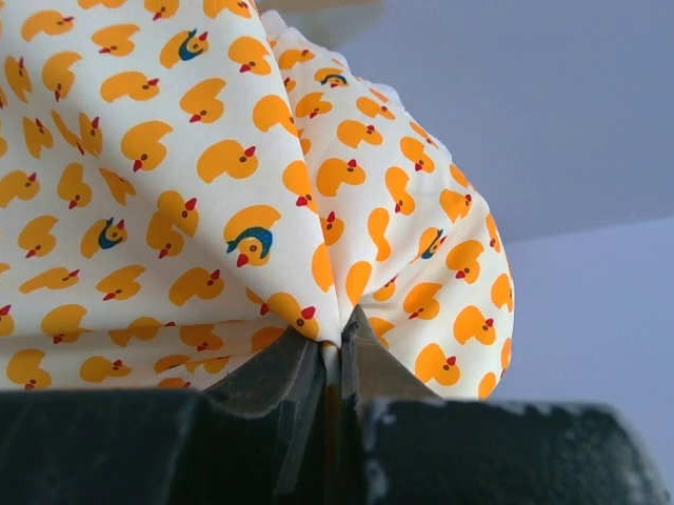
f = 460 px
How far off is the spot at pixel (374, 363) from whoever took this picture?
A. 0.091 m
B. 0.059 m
A
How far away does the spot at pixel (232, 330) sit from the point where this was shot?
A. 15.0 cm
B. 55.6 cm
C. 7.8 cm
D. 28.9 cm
A
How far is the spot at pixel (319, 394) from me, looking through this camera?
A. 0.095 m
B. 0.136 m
A
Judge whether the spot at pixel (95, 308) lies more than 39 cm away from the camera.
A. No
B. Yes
A
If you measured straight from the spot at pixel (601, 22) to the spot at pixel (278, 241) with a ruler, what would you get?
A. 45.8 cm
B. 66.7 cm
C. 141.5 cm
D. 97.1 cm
B
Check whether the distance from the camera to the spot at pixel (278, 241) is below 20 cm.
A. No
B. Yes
B
